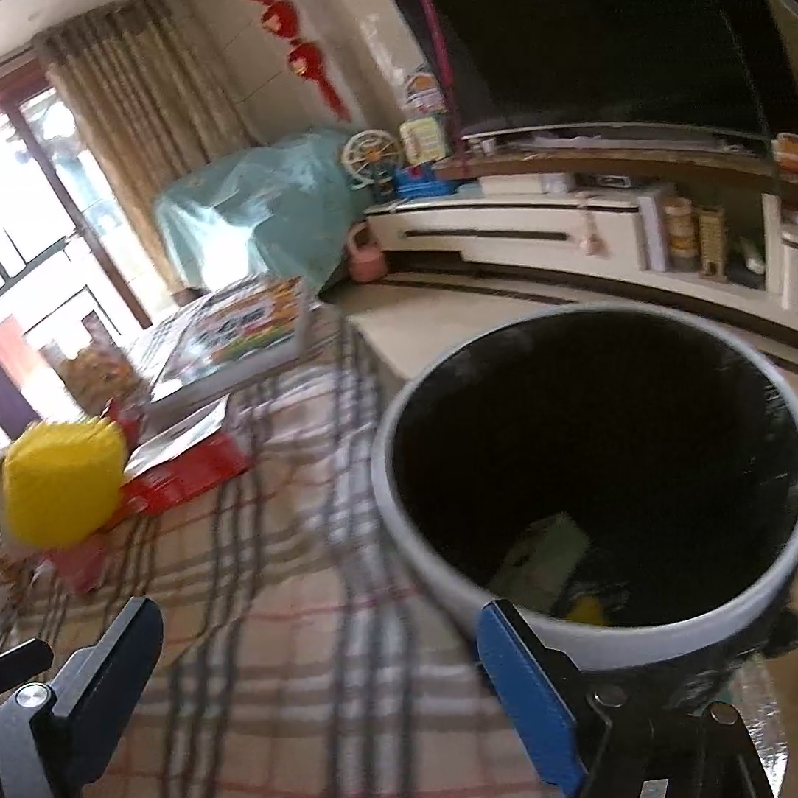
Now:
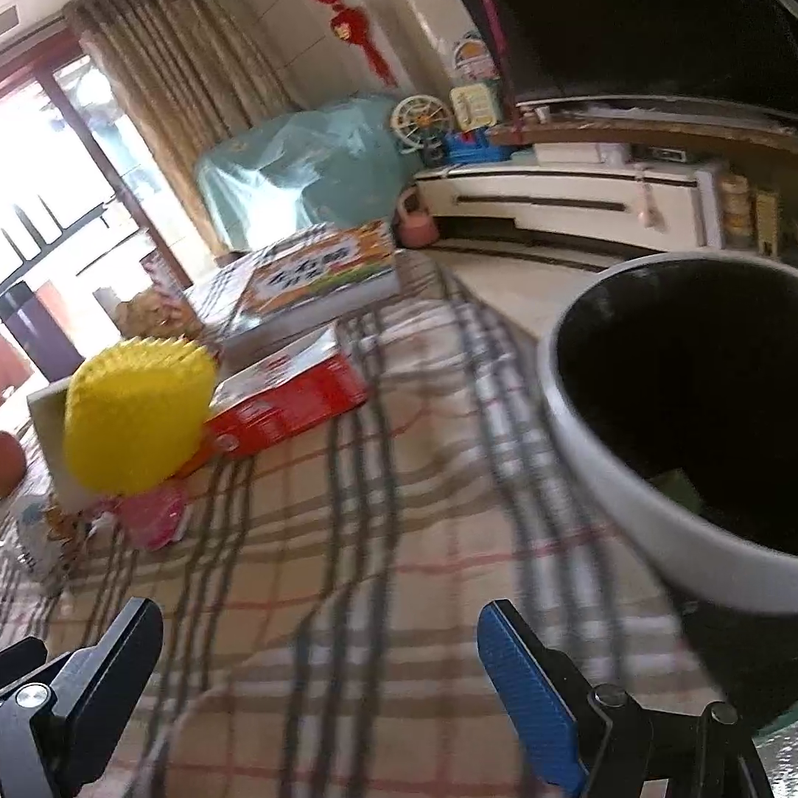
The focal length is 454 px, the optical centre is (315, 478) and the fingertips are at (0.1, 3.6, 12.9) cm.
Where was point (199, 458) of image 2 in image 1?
[118, 515]
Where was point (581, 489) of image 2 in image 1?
[397, 553]
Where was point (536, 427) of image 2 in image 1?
[369, 498]
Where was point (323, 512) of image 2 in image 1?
[207, 566]
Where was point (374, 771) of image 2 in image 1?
[222, 775]
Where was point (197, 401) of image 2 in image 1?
[111, 469]
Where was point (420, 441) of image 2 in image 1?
[283, 506]
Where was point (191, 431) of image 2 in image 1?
[109, 494]
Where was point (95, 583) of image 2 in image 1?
[37, 621]
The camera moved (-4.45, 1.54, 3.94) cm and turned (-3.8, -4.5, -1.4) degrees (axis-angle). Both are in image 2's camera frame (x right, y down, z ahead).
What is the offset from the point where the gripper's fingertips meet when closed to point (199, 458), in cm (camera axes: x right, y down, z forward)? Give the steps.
Match in image 1: (118, 515)
Lens distortion: too large to triangulate
Estimated depth ≈ 27.3 cm
Right of the camera = (x - centre x) · depth / focal length = (199 - 315) · 27.3 / 454 = -7.0 cm
Down from the camera = (y - centre y) · depth / focal length = (458 - 478) · 27.3 / 454 = -1.2 cm
From the fingertips = (right, down, depth) - fingertips = (-7.0, -1.2, 27.3) - (0.1, 3.6, 12.9) = (-7.1, -4.8, 14.4) cm
Between the fingers? no
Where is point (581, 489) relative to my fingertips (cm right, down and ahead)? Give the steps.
Match in image 1: (397, 553)
Lens distortion: too large to triangulate
Estimated depth ≈ 13.1 cm
Right of the camera ≈ 8.8 cm
Down from the camera ≈ 0.4 cm
From the fingertips = (right, down, depth) - fingertips = (8.8, 0.4, 13.1) - (0.1, 3.6, 12.9) = (8.7, -3.2, 0.2) cm
Between the fingers? no
